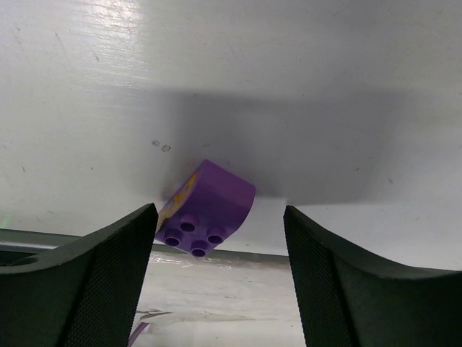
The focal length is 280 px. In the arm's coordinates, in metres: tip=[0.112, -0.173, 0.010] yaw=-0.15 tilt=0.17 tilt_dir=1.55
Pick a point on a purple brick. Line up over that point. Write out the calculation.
Purple brick: pixel (204, 210)
Where the gripper would land: (218, 208)
Error right in the image ≈ -0.007 m
Error up in the image ≈ 0.011 m
Image right, in the arm's axes = (cos(yaw), sin(yaw)) = (cos(-0.15), sin(-0.15)) = (0.989, -0.149)
Image up, in the arm's axes = (-sin(yaw), cos(yaw)) = (0.149, 0.989)
Move = error right × image right + error up × image up = -0.007 × (0.989, -0.149) + 0.011 × (0.149, 0.989) = (-0.005, 0.012) m
New position = tip + move = (0.112, -0.173) + (-0.005, 0.012) = (0.107, -0.161) m
Length of the move = √((-0.005)² + 0.012²) = 0.013 m
Lined up to begin with (within 0.02 m)? 0.013 < 0.02, so yes
